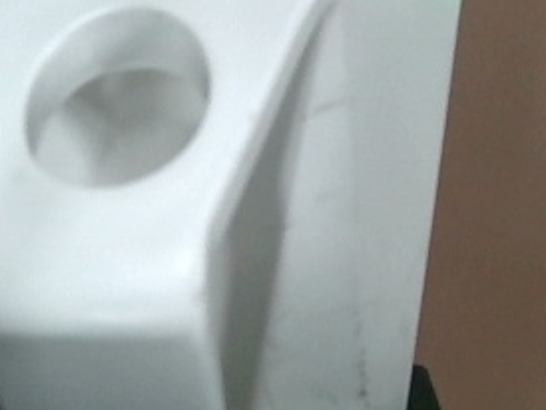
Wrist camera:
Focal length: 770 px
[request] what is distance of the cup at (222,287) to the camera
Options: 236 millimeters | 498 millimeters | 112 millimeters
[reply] 112 millimeters
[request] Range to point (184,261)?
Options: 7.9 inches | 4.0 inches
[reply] 4.0 inches
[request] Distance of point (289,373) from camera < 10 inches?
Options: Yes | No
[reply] Yes
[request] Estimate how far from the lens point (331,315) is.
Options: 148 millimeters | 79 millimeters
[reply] 148 millimeters
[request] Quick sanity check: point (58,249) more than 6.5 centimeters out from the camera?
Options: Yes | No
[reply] Yes
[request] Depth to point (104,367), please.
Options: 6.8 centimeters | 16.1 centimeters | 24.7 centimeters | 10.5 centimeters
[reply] 10.5 centimeters
